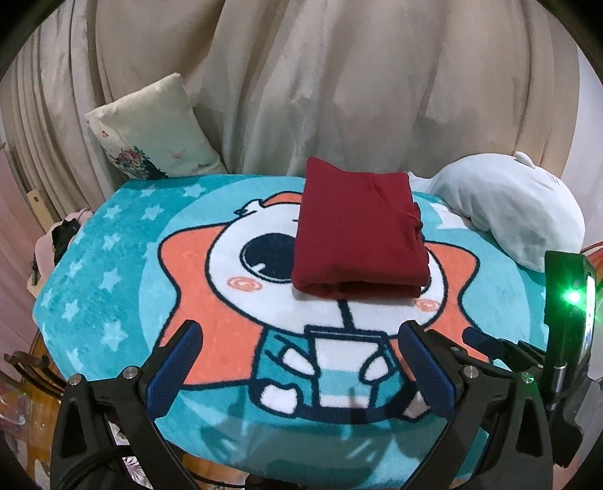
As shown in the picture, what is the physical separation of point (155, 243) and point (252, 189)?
0.221 meters

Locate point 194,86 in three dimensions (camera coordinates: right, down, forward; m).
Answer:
(-0.233, -0.366, 0.370)

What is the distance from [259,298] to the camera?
0.949ft

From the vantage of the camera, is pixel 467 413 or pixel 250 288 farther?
pixel 250 288

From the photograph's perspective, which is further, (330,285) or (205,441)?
(330,285)

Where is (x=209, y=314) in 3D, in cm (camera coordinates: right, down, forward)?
(-11.7, 7.7, 27.3)

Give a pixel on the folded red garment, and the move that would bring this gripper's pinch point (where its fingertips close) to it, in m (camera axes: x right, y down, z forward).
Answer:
(358,234), offset (0.071, -0.058, 0.147)

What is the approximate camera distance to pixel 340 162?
487mm

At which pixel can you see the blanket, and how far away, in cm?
(113, 287), 29.3 cm

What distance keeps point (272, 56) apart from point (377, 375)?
0.545 m

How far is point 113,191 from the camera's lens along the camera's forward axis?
52.6cm

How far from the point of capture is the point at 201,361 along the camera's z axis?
23.0 centimetres

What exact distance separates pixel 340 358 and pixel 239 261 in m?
0.193

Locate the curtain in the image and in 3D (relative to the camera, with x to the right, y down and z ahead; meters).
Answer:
(339, 75), at (0.073, -0.331, 0.334)

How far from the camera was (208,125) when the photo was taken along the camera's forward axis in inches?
17.72

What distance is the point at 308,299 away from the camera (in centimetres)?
28.9

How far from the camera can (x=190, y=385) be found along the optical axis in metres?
0.207

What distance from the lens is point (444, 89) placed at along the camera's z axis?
30.3 cm

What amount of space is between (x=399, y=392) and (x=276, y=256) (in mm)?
245

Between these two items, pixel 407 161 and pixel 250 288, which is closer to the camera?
pixel 250 288
